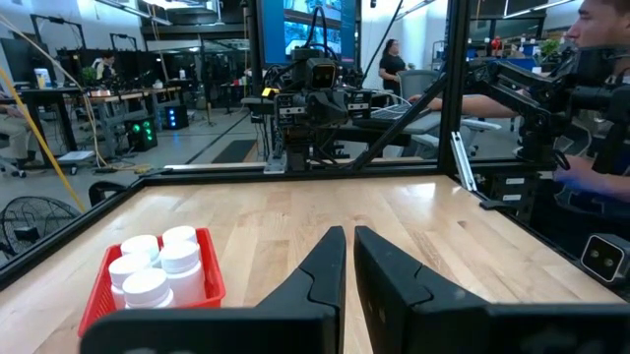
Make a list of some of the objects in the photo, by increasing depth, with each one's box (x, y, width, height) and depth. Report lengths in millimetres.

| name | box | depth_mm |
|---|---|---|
| white plastic bottle | [122, 268, 54, 41] | 270 |
| red plastic tray | [78, 228, 147, 109] | 288 |
| white plastic bottle | [108, 253, 43, 57] | 299 |
| white plastic bottle | [160, 241, 46, 65] | 313 |
| white plastic bottle | [121, 235, 39, 32] | 346 |
| white plastic bottle | [162, 226, 36, 20] | 361 |
| computer monitor | [258, 0, 98, 65] | 1175 |
| black fan | [0, 197, 81, 60] | 1392 |
| gray office chair | [398, 70, 41, 29] | 1997 |
| computer monitor | [0, 38, 55, 45] | 3396 |
| black computer tower | [125, 117, 33, 34] | 3963 |
| computer monitor | [114, 50, 29, 30] | 4053 |
| black computer tower | [164, 105, 25, 25] | 4553 |

